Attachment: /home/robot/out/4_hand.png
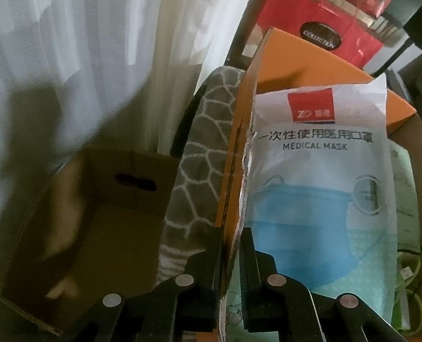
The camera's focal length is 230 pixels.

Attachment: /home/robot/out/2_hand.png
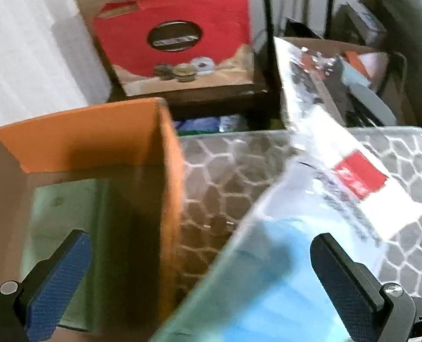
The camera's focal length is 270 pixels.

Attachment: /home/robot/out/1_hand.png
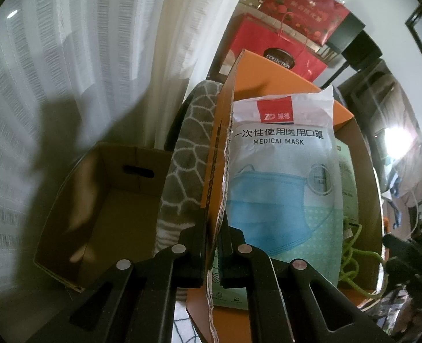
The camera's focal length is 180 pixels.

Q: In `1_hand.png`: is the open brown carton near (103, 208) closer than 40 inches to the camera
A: yes
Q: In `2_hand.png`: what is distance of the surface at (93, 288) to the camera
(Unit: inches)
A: Looks like 6.3 inches.
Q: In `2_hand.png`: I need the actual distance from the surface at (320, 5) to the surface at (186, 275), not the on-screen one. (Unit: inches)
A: Estimated: 40.9 inches.
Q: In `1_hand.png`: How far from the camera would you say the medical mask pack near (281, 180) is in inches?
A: Its depth is about 6.7 inches.
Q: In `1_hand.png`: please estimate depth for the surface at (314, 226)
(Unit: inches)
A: Close to 5.6 inches.
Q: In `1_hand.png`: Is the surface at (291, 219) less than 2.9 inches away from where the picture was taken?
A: no
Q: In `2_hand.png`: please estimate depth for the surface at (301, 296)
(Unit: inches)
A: Approximately 5.7 inches.
